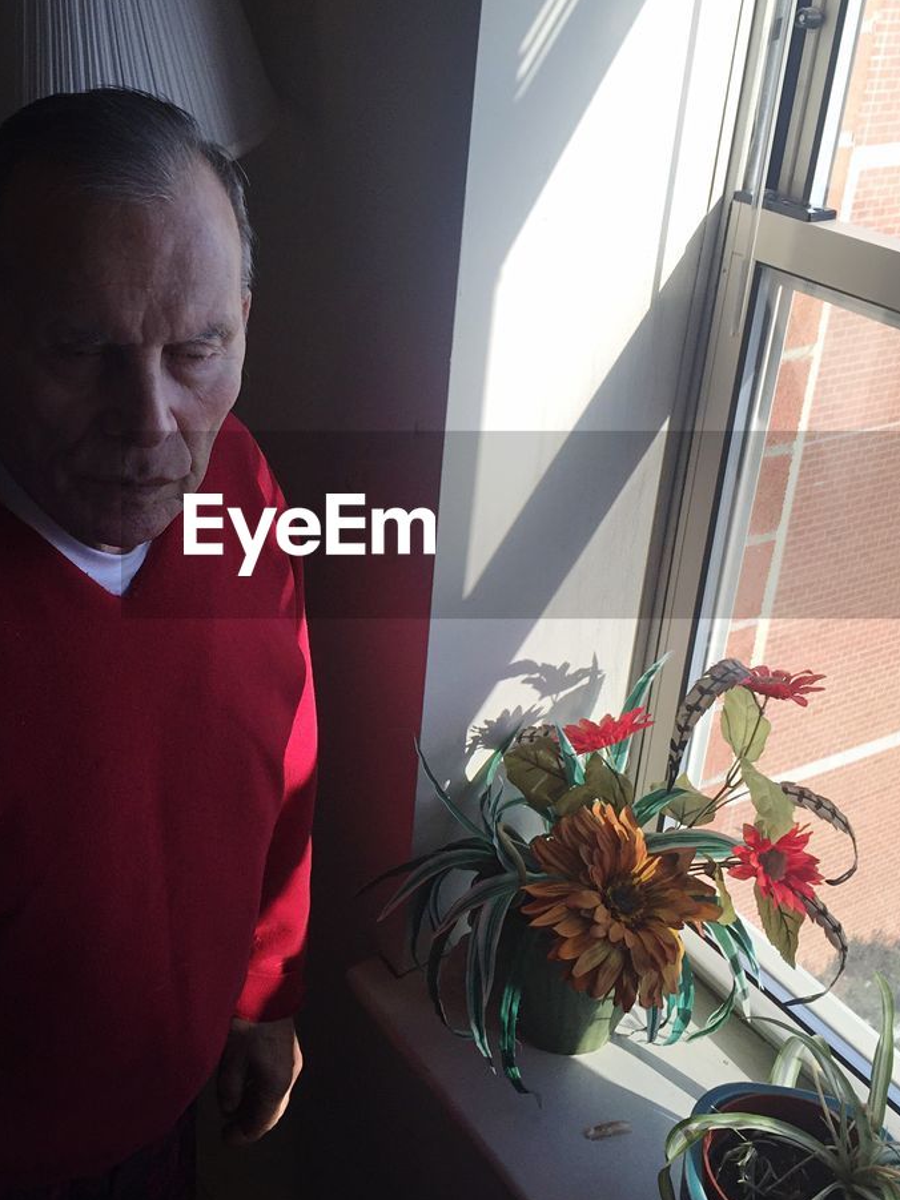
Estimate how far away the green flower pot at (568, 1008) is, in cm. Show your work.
Edges: (540, 932), (541, 1051)
Actual span ~ 10.7 cm
Apparent span = sqrt((541 - 540)**2 + (1051 - 932)**2) = 119 px
Focal length ~ 1490 px
Depth = focal length * actual span / apparent span = 1490 * 10.7 / 119 = 134.0 cm
